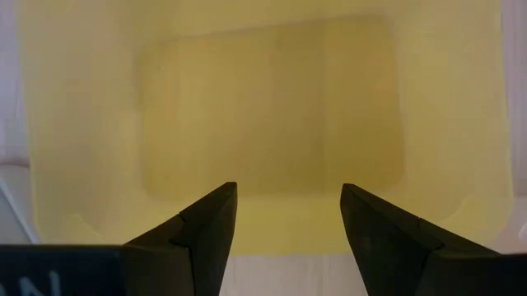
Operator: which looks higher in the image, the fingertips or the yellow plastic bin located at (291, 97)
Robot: the yellow plastic bin located at (291, 97)
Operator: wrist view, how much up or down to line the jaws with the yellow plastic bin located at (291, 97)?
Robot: 3.0 centimeters up
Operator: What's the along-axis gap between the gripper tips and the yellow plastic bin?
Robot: ~7.2 centimeters
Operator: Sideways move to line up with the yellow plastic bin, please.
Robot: 0.6 centimeters right
